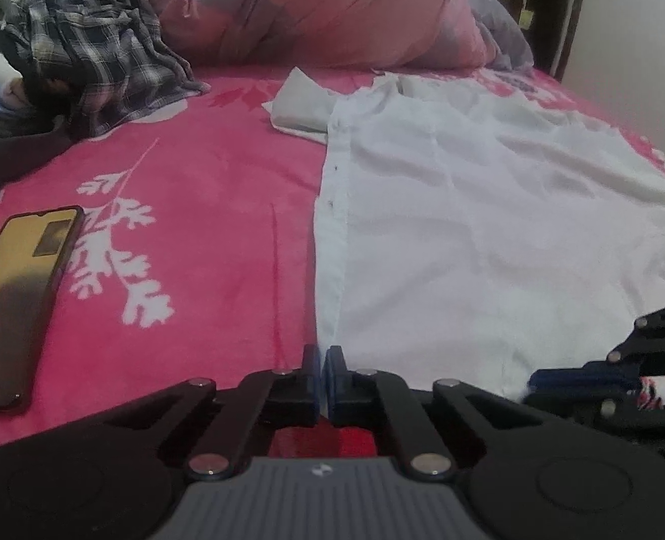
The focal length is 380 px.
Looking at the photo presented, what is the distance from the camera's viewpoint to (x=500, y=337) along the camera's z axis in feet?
0.62

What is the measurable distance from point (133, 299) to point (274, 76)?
1.586 feet

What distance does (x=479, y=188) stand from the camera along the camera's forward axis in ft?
0.98

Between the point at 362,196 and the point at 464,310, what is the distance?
11.3cm

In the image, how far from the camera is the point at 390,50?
1.932ft

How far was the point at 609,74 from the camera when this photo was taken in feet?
4.75

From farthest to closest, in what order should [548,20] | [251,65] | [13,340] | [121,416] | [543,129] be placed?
[548,20] → [251,65] → [543,129] → [13,340] → [121,416]

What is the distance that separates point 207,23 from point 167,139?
275mm

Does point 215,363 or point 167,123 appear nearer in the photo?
point 215,363

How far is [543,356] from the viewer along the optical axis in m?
0.18

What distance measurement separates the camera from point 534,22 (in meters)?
2.11

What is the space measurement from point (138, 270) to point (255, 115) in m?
0.27

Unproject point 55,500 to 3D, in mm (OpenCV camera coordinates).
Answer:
(-45, 38, 39)

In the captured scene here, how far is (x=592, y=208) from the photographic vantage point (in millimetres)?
319

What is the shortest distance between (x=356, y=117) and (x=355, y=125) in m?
0.02

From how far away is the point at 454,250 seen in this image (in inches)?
9.25

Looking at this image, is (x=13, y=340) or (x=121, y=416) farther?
(x=13, y=340)

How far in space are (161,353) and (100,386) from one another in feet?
0.12

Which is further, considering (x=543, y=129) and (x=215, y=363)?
(x=543, y=129)

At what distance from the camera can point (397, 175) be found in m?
0.29

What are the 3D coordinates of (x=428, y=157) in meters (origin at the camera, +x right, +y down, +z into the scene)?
(0.091, -0.104, 0.331)

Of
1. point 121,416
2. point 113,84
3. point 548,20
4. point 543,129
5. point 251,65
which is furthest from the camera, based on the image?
point 548,20

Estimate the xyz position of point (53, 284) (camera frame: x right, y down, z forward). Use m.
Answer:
(-0.164, 0.009, 0.175)
